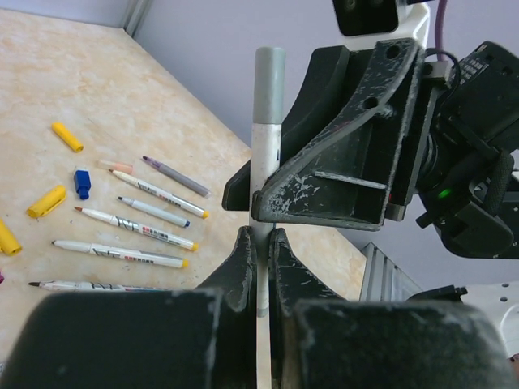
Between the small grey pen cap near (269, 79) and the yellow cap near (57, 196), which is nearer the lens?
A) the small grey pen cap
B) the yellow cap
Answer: A)
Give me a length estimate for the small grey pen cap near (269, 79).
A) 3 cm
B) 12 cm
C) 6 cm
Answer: A)
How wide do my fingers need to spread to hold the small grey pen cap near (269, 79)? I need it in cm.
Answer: 1 cm
